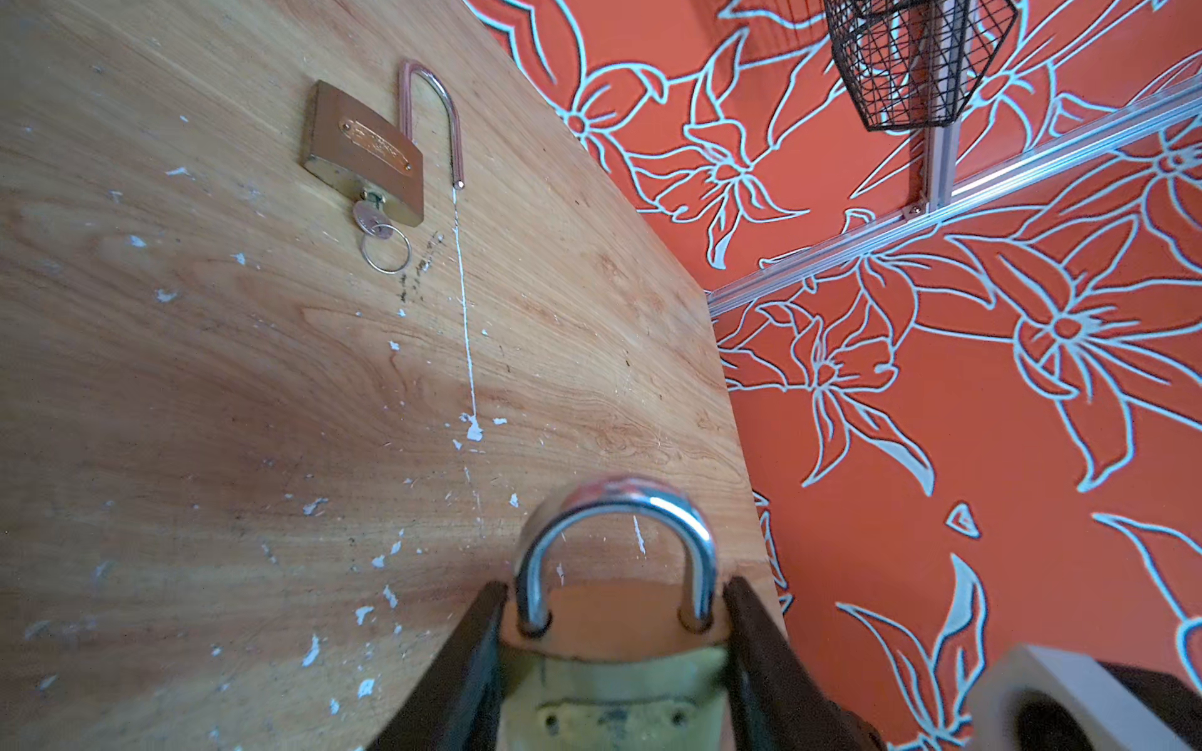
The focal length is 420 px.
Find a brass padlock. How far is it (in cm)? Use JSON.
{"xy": [611, 661], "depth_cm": 7.0}
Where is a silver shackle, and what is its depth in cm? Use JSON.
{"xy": [623, 494], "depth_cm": 7.4}
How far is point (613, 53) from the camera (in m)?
0.452
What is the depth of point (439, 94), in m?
0.297
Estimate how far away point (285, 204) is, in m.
0.182
